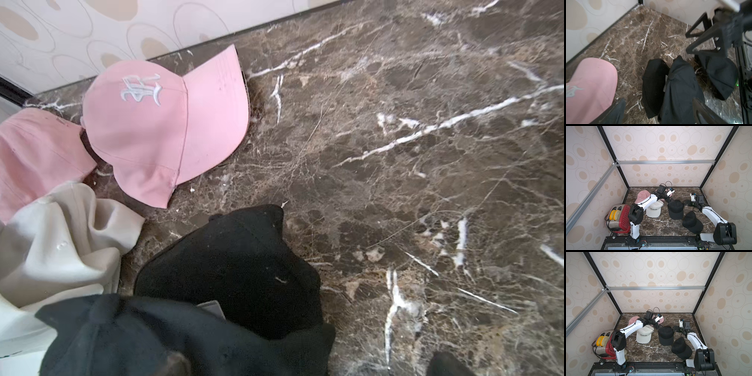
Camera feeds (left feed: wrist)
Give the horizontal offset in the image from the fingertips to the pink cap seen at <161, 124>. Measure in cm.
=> 17.9 centimeters to the left
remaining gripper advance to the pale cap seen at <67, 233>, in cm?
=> 17.2 centimeters
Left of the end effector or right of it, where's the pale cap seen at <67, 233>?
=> left
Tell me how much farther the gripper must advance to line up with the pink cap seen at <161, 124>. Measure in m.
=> 0.253 meters
